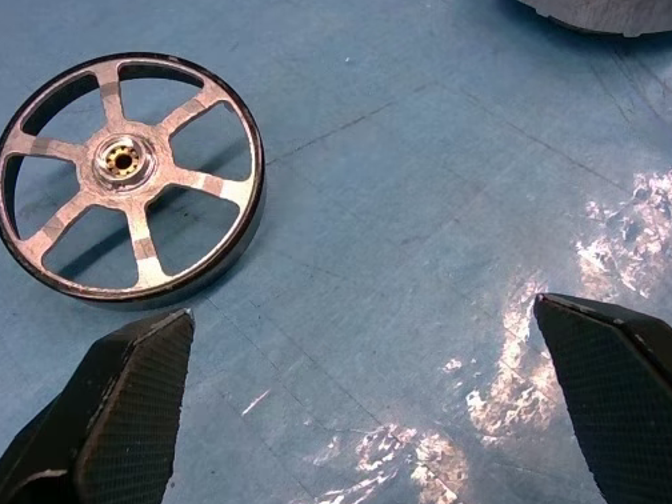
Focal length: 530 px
(1) Please tell me the depth of the point at 116,435 as seen from the camera.
Solution: Looks like 7.0 centimetres.
(2) Depth estimate for the point at 126,358, please.
Solution: About 7.7 centimetres from the camera.
(3) which is deeper the point at 596,222 or the point at 550,86
Solution: Probably the point at 550,86.
(4) I'd like to know which is nearer the camera: the point at 362,54 or the point at 138,328.
Solution: Looks like the point at 138,328.
(5) How far back from the lens is the point at 176,228?
Solution: Roughly 17.9 centimetres.
